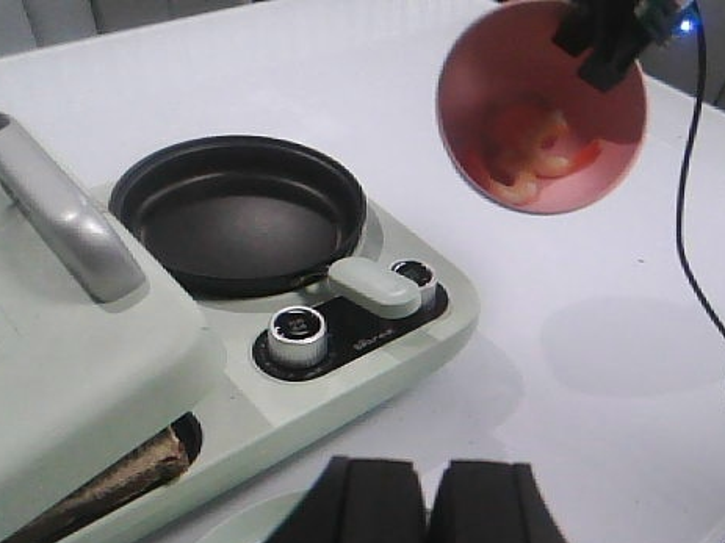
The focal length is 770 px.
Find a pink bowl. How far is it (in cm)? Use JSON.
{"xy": [504, 61], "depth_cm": 47.1}
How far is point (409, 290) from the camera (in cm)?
43.3
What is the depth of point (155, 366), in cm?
33.3
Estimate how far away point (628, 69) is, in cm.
42.3
